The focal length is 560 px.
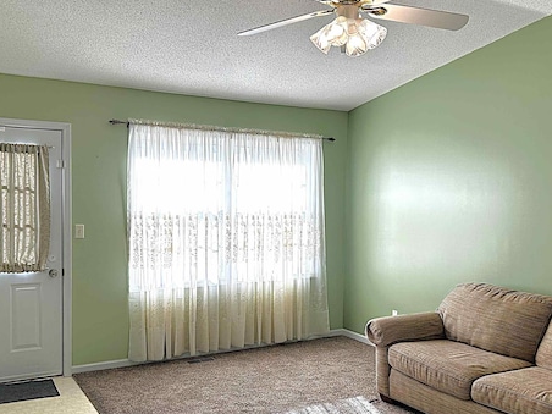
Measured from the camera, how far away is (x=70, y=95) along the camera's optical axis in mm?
4874

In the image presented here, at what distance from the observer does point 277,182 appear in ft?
18.9

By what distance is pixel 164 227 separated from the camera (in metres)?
5.17

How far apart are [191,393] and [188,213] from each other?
168 centimetres

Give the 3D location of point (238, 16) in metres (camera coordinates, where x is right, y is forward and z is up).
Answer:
(-0.25, 3.83, 1.27)

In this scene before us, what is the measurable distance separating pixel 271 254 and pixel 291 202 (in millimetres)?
583

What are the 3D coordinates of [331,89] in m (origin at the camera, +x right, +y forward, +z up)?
(0.54, 5.47, 1.13)

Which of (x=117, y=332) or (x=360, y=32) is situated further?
(x=117, y=332)

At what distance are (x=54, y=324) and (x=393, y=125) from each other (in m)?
3.62

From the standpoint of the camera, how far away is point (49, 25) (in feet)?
12.5

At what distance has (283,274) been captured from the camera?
5806 mm

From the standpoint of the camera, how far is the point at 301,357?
5374mm

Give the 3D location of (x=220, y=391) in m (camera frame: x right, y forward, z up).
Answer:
(-0.44, 4.41, -1.45)

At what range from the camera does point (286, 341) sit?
231 inches

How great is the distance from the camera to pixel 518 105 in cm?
434

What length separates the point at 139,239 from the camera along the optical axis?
16.6 ft

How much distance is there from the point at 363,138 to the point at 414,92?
2.89 ft

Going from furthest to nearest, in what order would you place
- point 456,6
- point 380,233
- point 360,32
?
point 380,233 → point 456,6 → point 360,32

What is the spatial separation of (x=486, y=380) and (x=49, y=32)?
3.61 m

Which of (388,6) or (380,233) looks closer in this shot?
(388,6)

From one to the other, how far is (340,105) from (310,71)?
113 centimetres

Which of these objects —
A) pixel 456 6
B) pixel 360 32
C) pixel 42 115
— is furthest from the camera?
pixel 42 115

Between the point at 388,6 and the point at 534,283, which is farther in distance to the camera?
the point at 534,283
